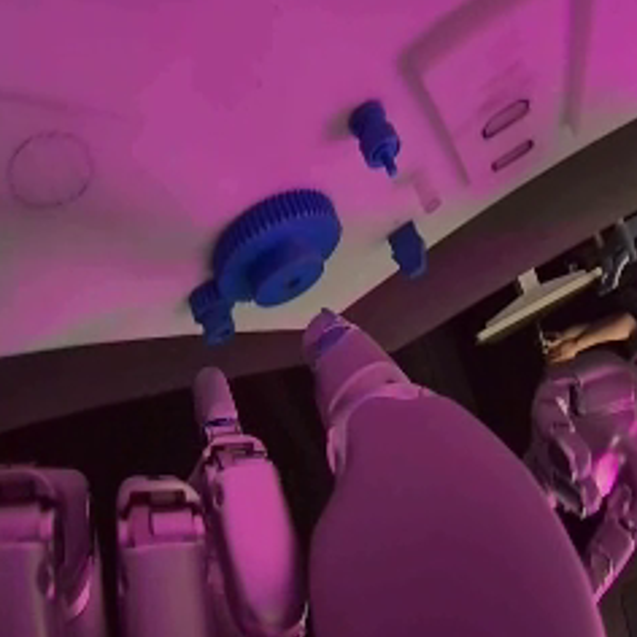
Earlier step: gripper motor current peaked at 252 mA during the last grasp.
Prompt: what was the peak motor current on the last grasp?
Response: It peaked at 252 mA.

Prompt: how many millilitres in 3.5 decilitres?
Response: 350 ml

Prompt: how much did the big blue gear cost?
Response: can't tell from a photo

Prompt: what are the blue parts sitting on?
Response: They're on a pale surface that looks pink under the lighting.

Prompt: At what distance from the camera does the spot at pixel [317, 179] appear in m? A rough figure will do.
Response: 0.15 metres

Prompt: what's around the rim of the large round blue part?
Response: evenly spaced teeth

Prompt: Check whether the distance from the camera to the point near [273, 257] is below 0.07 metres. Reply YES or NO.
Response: NO

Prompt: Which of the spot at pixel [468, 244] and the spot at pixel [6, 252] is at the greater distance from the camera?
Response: the spot at pixel [468, 244]

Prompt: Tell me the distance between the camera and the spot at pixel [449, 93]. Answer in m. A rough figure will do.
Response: 0.12 metres

